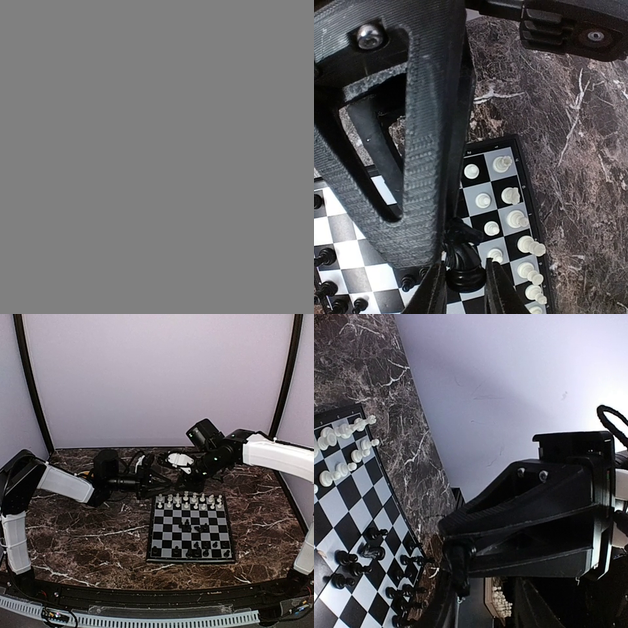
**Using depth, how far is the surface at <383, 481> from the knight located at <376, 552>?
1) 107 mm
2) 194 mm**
1) 107 mm

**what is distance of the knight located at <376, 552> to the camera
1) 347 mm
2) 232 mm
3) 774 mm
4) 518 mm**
2) 232 mm

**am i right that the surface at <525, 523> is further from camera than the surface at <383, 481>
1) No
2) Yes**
1) No

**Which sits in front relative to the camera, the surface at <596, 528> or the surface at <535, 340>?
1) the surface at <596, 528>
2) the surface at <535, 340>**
1) the surface at <596, 528>

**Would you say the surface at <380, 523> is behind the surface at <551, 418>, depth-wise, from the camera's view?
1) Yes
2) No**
2) No

